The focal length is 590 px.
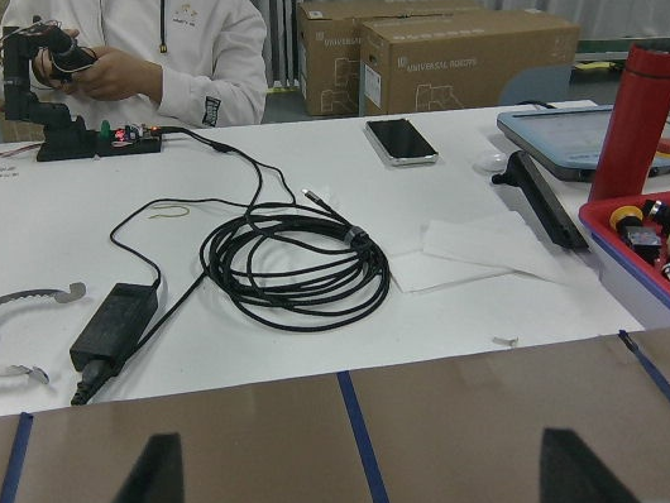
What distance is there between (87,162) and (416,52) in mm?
1818

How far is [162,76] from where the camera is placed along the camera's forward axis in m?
1.153

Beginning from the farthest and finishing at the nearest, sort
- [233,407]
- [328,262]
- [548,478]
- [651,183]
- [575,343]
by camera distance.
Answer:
[651,183] > [328,262] > [575,343] > [233,407] > [548,478]

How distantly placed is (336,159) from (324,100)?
2.080 meters

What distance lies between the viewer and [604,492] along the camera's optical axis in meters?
0.118

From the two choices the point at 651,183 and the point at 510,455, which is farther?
the point at 651,183

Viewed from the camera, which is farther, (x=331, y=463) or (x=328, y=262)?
(x=328, y=262)

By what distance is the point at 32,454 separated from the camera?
0.402 metres

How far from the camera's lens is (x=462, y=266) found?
0.710 meters

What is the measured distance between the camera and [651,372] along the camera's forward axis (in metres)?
0.472

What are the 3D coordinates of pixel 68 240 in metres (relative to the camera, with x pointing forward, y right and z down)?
(0.747, -0.343, -0.014)

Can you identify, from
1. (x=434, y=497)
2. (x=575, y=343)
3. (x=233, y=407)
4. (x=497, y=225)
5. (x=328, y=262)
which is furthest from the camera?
(x=497, y=225)

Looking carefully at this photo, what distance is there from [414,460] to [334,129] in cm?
72.8

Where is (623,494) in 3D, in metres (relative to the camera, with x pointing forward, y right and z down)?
(0.116, 0.056, 0.047)

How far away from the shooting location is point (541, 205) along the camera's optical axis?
0.781 metres

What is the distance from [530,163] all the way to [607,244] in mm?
198

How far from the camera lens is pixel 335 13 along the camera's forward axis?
2.807 meters

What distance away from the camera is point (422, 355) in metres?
0.592

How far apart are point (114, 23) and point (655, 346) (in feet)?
3.774

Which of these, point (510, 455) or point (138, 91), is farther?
point (138, 91)

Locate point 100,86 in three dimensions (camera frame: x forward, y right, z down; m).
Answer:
(1.092, -0.445, -0.313)

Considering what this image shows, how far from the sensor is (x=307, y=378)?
18.20 inches

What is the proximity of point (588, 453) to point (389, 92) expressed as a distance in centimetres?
248.9
